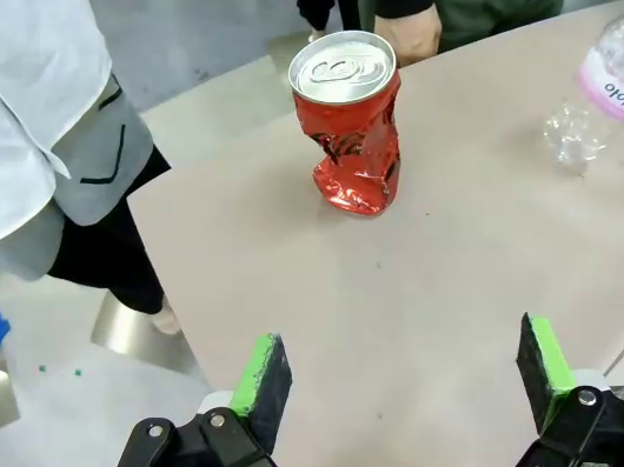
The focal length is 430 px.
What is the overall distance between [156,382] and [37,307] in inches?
19.97

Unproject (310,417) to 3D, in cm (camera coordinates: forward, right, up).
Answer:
(23.4, -0.2, -10.7)

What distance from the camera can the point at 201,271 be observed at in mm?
277

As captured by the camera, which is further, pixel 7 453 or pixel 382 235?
pixel 7 453

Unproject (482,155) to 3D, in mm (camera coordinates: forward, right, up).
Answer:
(314, 134, 61)

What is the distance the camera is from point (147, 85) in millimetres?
1607

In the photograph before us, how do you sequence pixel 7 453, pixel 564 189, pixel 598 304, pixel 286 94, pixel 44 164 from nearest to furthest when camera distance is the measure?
pixel 598 304 < pixel 564 189 < pixel 44 164 < pixel 7 453 < pixel 286 94

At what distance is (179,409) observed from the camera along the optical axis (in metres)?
1.06

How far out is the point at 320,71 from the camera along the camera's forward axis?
19.4 cm

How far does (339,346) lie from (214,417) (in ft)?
0.52

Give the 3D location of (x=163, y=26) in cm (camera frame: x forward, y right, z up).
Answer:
(180.3, -72.5, 98.9)

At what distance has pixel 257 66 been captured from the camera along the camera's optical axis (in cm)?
160.6

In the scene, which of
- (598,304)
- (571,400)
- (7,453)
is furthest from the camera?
(7,453)

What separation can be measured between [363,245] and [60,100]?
38.0 cm

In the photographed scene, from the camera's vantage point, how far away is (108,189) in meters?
0.60

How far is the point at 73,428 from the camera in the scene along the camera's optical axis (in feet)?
3.35

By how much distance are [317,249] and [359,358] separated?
77 mm

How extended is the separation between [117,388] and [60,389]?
0.666 feet

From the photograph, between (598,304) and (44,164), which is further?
(44,164)

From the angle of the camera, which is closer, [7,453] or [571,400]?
[571,400]

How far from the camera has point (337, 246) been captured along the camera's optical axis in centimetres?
28.3

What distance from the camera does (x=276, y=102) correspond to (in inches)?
59.41

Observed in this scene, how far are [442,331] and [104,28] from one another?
226.7cm
